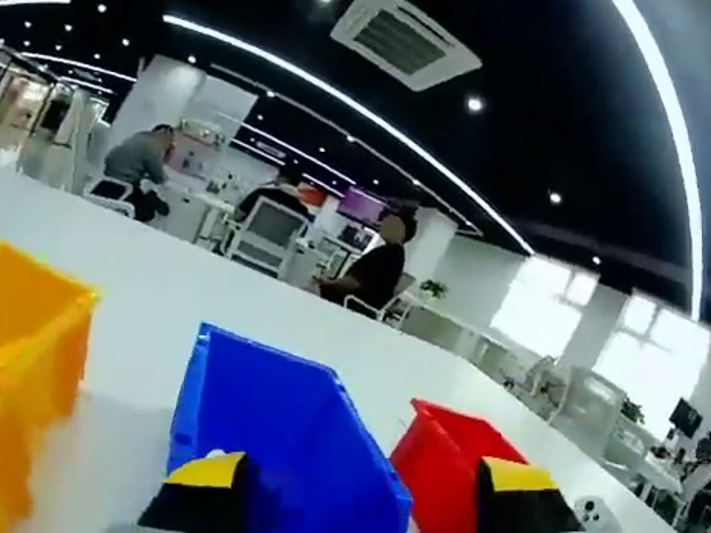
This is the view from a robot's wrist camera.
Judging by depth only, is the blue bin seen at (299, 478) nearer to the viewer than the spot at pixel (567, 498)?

yes

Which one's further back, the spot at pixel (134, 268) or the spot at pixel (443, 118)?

the spot at pixel (443, 118)

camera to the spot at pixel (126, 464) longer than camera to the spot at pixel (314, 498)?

no

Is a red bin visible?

yes

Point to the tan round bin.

no tan round bin in this image

